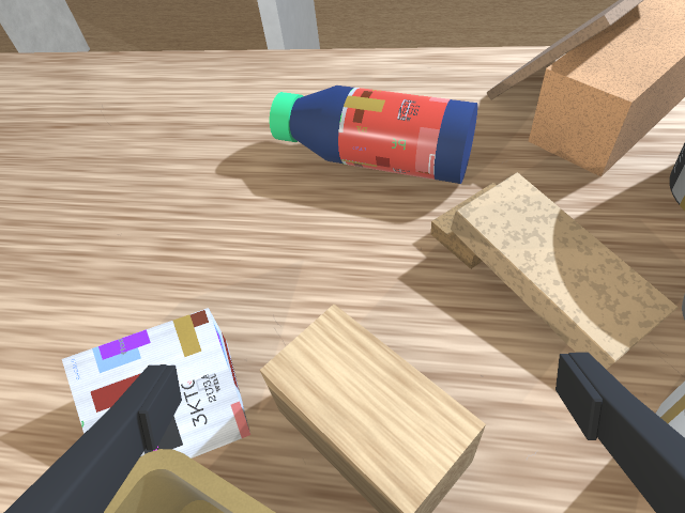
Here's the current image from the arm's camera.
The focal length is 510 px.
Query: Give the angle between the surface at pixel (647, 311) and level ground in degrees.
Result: 8 deg
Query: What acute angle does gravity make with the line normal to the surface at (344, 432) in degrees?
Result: 0 deg
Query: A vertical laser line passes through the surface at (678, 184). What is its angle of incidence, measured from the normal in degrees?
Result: 86 deg
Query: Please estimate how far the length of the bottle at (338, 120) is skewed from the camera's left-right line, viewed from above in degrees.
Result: 20 deg
